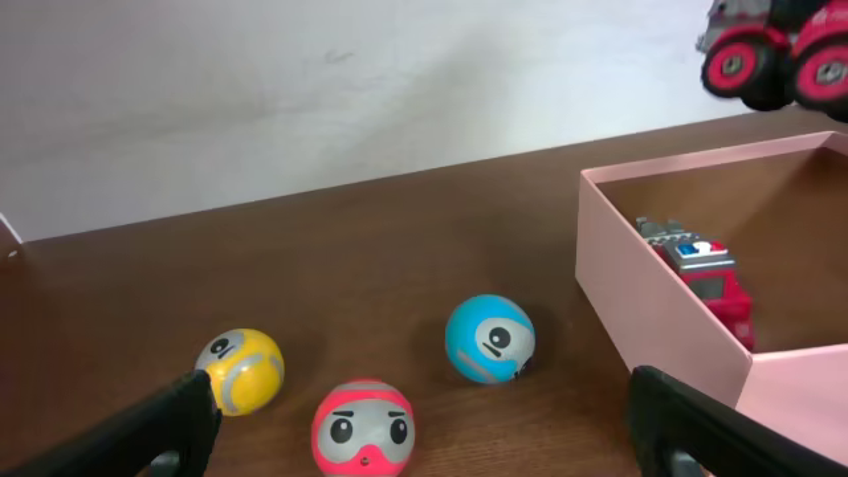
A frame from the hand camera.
If someone pokes the left side of the yellow ball at pixel (240,358) from the camera's perspective, does it slide closer or farther with respect to the blue ball at pixel (490,335)?
closer

As the camera sees it, on which side, right or left, is the blue ball at pixel (490,335) free to be touched without a sideways swipe also catching the yellow ball at pixel (240,358)?
right

In a 1x2 grid whose cells are indexed by decreasing x, which cell contains the box at pixel (751,194), column 1 or column 0?
column 0

